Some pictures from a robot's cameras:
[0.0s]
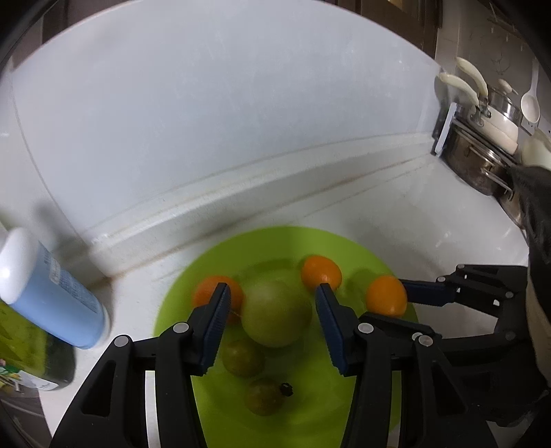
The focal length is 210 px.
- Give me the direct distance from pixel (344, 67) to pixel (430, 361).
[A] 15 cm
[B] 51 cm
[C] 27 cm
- [C]
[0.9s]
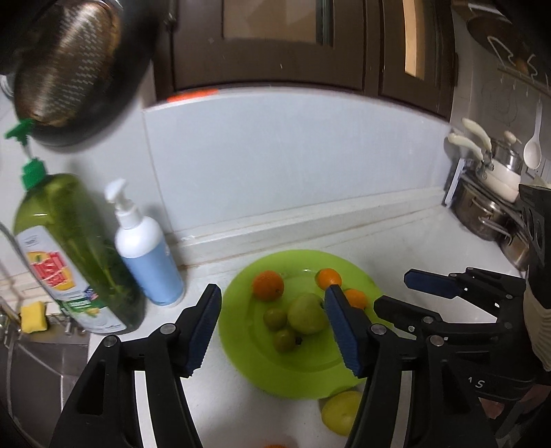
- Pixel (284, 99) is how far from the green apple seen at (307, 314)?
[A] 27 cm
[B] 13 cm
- [A]
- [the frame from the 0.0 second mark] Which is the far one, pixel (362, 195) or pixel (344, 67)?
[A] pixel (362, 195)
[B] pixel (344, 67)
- [A]
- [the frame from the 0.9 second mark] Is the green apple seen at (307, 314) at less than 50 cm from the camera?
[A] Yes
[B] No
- [A]
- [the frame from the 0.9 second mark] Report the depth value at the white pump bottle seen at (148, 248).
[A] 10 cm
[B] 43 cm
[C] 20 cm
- [C]
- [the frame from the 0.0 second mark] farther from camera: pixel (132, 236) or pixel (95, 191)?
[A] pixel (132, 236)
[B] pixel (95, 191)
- [A]
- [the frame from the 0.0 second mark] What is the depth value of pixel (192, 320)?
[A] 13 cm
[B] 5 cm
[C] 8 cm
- [C]
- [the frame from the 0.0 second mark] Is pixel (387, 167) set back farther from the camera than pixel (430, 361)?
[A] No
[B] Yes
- [B]
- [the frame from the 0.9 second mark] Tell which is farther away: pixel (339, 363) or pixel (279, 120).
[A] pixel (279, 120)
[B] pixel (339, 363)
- [A]
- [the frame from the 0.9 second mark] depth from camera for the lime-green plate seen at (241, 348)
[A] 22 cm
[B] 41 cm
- [A]
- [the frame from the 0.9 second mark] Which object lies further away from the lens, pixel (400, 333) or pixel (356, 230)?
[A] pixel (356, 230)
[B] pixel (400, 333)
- [A]
